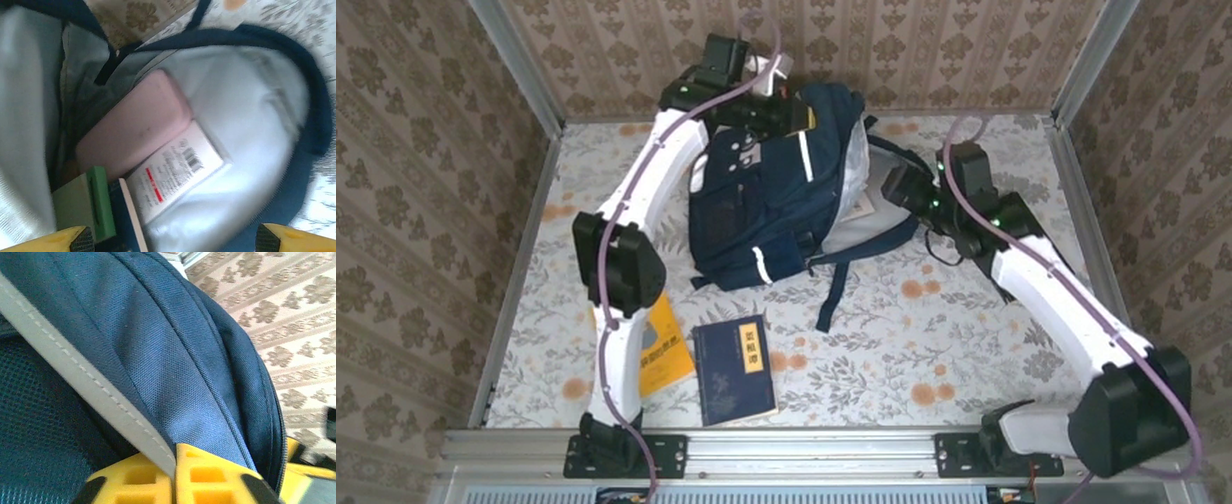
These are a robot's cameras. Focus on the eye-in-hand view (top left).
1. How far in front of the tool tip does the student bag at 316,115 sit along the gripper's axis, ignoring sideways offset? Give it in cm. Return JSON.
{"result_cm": 18.0}
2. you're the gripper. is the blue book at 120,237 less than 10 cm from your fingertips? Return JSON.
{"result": false}
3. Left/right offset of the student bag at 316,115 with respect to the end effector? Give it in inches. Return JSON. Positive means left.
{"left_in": -6.4}
